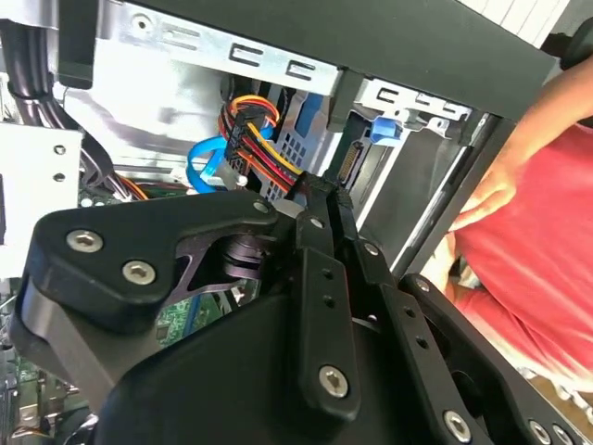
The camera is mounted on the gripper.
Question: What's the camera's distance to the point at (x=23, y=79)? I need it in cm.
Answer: 12.1

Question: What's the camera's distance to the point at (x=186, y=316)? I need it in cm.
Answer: 41.7

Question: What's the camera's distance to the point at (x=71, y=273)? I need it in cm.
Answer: 6.3

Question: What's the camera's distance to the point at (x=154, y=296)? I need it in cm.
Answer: 6.7

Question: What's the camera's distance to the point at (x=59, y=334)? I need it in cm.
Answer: 6.6

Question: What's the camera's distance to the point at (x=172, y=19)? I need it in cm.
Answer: 10.4

